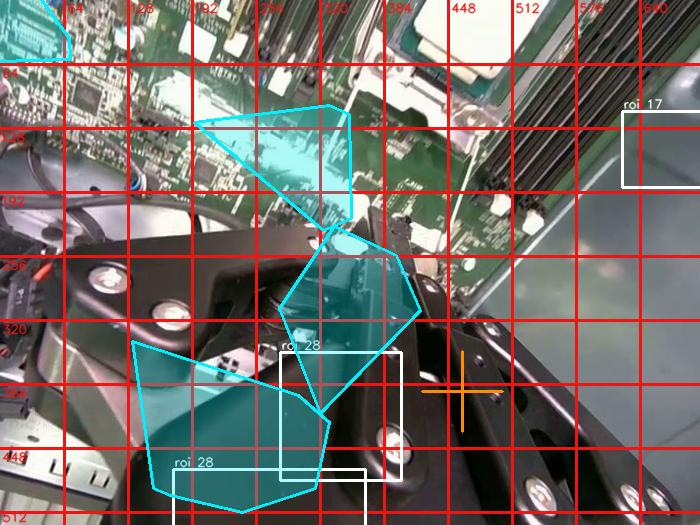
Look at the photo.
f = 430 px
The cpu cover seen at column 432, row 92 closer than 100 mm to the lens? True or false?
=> False.
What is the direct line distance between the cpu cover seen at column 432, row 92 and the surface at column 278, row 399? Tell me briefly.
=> Estimated: 157 mm.
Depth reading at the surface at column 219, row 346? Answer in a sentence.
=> The depth is 98 mm.
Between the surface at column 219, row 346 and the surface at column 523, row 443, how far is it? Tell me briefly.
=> Best guess: 65 mm.
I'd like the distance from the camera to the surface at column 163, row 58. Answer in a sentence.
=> I'd estimate 184 mm.
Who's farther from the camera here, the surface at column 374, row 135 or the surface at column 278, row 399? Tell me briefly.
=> The surface at column 374, row 135.
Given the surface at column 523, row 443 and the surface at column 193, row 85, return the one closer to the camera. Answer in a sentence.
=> It's the surface at column 523, row 443.
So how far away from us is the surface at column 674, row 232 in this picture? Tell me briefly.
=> Looks like 159 mm.
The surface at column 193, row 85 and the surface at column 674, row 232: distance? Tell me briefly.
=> Roughly 204 mm in a straight line.
